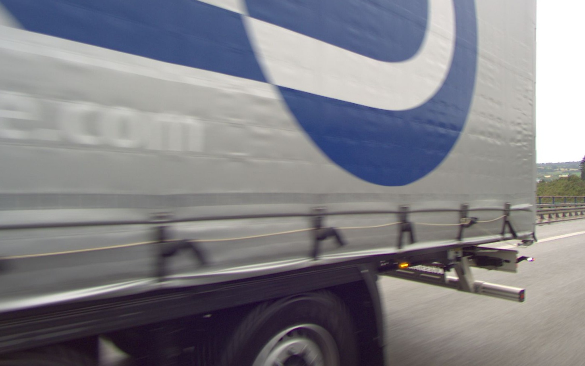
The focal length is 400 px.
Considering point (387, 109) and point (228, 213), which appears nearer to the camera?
point (228, 213)

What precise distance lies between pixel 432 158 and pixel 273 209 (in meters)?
1.34

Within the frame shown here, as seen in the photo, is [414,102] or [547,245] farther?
[547,245]

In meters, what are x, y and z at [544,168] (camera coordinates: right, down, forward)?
(2.54, -0.14, 3.94)

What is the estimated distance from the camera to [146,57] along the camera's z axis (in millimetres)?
1549

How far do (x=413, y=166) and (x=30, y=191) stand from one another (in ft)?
6.42

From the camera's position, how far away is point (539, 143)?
3846mm

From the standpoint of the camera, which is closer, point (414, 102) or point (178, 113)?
point (178, 113)

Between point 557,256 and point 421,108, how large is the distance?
8.75m

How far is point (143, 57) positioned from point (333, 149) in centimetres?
90

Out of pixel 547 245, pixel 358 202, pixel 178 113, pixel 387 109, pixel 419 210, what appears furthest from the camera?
pixel 547 245

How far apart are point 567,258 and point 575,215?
63.9ft

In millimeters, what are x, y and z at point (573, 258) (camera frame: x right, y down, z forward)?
(6498, 1691, 8973)

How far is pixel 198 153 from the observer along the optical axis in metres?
1.68

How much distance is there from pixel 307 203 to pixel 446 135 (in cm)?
138

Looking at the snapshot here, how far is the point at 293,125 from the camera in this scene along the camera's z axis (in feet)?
6.11

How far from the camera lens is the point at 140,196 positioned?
56.3 inches

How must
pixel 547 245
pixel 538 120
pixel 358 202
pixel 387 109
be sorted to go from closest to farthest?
pixel 358 202 → pixel 387 109 → pixel 538 120 → pixel 547 245

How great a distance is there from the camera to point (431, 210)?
2.66m

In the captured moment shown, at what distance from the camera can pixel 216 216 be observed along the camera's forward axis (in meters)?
1.69

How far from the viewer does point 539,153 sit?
3.82 meters

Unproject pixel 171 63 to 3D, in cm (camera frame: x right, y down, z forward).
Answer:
(-48, -45, 161)

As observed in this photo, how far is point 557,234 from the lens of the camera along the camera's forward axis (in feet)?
46.1
